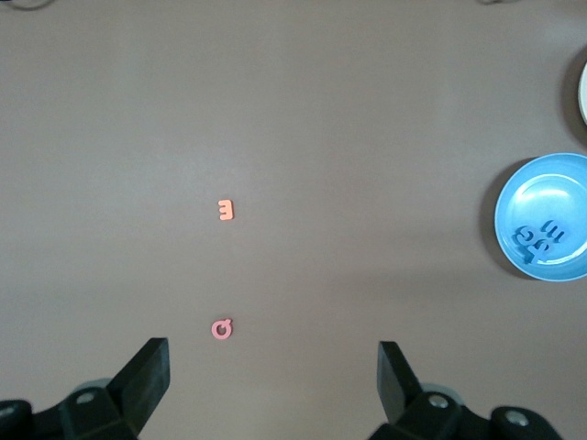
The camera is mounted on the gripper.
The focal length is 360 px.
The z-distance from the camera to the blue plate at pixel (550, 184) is 55.9 centimeters.
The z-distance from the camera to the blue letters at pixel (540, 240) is 56.2 centimeters.
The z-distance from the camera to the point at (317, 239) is 58.4 centimeters.
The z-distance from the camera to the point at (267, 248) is 58.9 centimeters.
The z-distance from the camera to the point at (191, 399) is 60.9 centimeters.
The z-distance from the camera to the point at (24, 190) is 60.3 centimeters.
